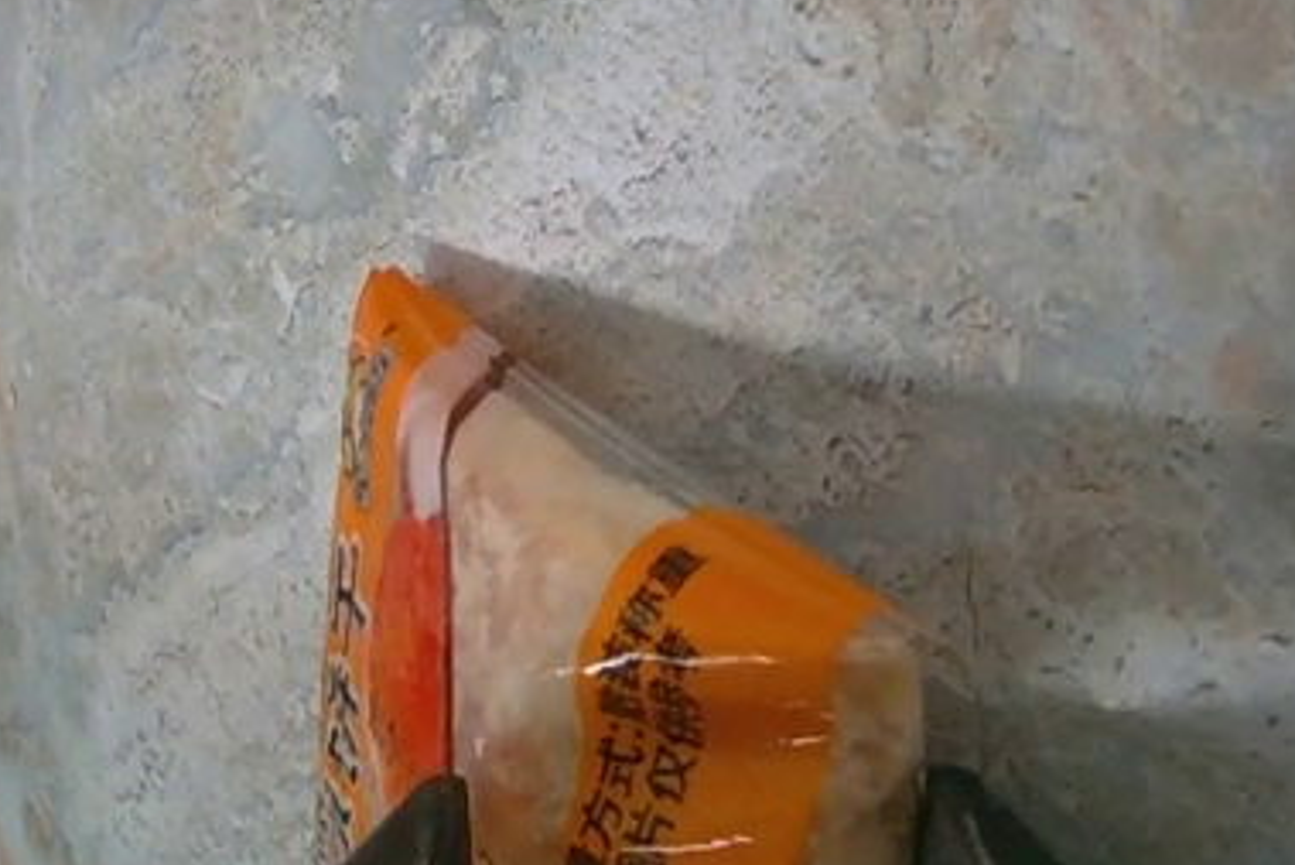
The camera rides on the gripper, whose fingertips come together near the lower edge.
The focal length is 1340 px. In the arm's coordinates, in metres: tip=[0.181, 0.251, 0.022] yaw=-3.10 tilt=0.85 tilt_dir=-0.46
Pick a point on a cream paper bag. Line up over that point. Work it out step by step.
Cream paper bag: at (743, 818)
Where the gripper would land: (697, 846)
Gap right in the picture ~ 0.010 m
Gap up in the picture ~ 0.008 m
Picture right, in the arm's axes = (cos(yaw), sin(yaw)) = (cos(-3.10), sin(-3.10)) = (-0.999, -0.042)
Picture up, in the arm's axes = (-sin(yaw), cos(yaw)) = (0.042, -0.999)
Move = gap right * picture right + gap up * picture up = 0.010 * (-0.999, -0.042) + 0.008 * (0.042, -0.999) = (-0.010, -0.008) m
Goal = tip + move = (0.181, 0.251) + (-0.010, -0.008) = (0.171, 0.243) m
Distance to move = sqrt((-0.010)**2 + (-0.008)**2) = 0.013 m
Lined up before moving (within 0.02 m)? 0.013 < 0.02, so yes
